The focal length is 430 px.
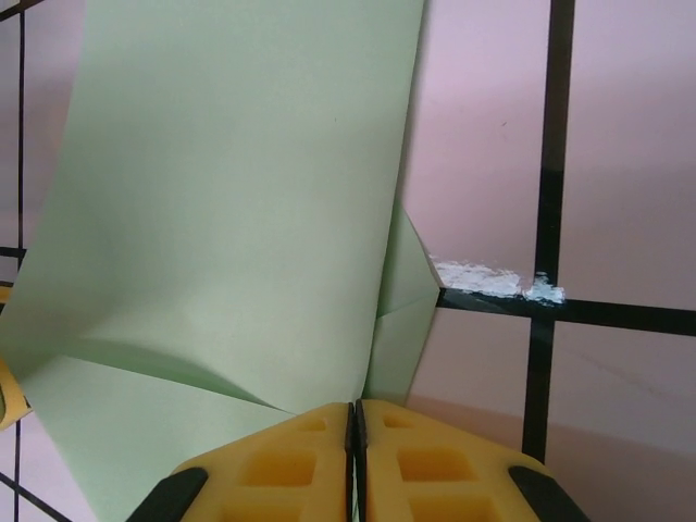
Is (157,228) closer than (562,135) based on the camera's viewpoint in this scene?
No

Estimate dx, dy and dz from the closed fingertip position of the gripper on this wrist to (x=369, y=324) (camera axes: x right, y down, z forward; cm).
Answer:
(0.3, -2.2, 0.1)

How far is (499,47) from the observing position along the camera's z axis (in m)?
0.079

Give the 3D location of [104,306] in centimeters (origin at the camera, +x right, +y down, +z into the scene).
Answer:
(-8.2, 1.4, 14.3)

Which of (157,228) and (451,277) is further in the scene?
(157,228)

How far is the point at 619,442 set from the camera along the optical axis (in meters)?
0.071

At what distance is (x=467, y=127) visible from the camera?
0.083 metres

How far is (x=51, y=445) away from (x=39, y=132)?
123 millimetres

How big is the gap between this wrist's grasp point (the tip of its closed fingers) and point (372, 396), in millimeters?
7

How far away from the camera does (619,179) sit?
70 millimetres

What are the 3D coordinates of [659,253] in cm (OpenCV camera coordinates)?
(5.0, -0.2, 6.8)

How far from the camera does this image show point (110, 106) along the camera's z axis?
0.143 m

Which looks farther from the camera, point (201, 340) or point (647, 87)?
point (201, 340)

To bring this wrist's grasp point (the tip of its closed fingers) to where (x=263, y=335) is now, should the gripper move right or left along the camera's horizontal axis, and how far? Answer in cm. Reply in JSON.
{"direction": "left", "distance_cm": 2.3}

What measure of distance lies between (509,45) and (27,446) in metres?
0.223

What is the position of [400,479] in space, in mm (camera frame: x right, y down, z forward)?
(8, 31, 61)

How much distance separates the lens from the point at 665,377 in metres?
0.068

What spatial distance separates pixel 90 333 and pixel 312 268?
96 mm

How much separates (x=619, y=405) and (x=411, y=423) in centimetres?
3.5

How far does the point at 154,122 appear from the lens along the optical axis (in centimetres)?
13.1

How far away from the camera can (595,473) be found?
0.238 feet

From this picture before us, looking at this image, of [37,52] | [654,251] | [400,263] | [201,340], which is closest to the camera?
[654,251]

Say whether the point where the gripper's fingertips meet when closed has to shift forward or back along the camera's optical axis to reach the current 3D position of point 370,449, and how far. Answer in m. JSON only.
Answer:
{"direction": "back", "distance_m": 0.025}

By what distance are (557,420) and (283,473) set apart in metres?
0.049

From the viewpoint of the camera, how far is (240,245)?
0.112 metres

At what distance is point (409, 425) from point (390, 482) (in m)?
0.018

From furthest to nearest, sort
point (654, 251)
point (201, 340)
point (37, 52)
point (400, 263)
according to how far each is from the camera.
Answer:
point (37, 52)
point (201, 340)
point (400, 263)
point (654, 251)
